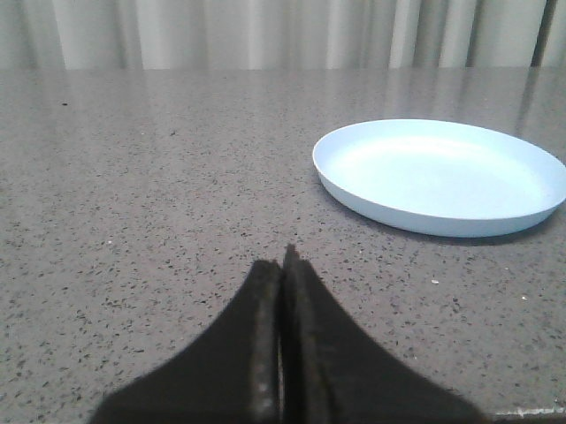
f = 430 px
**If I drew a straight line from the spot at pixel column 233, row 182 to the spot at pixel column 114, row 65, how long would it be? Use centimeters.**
~49.9 cm

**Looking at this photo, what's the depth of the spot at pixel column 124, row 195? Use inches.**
~12.6 in

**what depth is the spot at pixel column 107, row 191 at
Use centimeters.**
~32.6 cm

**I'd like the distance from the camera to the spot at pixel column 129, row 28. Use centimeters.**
~70.5 cm

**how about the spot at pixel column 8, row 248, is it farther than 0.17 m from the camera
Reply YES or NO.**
YES

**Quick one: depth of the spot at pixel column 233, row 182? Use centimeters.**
~34.1 cm

